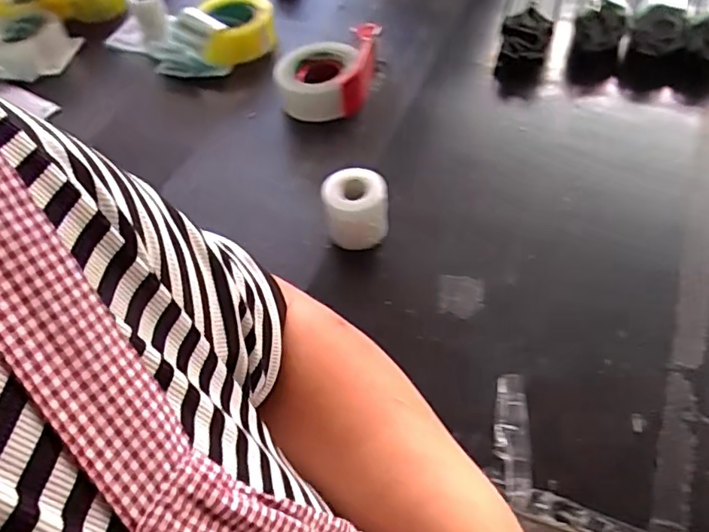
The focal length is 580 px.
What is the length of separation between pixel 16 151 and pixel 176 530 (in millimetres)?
141

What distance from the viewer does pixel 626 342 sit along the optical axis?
55.5 centimetres

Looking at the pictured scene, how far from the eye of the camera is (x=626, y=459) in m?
0.48

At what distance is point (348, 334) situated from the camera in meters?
0.37

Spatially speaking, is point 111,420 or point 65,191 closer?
point 111,420

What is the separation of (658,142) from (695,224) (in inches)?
4.73

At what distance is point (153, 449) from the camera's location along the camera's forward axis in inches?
7.74

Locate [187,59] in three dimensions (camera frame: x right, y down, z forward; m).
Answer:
(-0.255, -0.315, 0.882)

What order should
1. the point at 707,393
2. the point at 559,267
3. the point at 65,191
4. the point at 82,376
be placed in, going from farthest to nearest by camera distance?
the point at 559,267 > the point at 707,393 > the point at 65,191 > the point at 82,376

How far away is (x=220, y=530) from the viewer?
0.21m

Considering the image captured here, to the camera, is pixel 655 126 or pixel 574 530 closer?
pixel 574 530

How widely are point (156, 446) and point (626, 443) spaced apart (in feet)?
1.40

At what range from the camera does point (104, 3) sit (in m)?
0.97

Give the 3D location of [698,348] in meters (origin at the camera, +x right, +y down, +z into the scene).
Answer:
(0.320, 0.077, 0.535)

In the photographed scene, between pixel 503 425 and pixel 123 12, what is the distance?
0.89m

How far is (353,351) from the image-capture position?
35.8 centimetres

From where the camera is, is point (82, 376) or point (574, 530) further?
point (574, 530)

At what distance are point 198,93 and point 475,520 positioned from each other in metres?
0.78

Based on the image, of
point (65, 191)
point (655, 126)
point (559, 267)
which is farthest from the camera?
point (655, 126)

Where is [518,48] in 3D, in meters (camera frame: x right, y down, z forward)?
(0.251, -0.332, 0.881)

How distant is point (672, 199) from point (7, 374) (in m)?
0.66

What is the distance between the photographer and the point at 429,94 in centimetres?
85.6

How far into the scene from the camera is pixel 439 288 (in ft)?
2.01
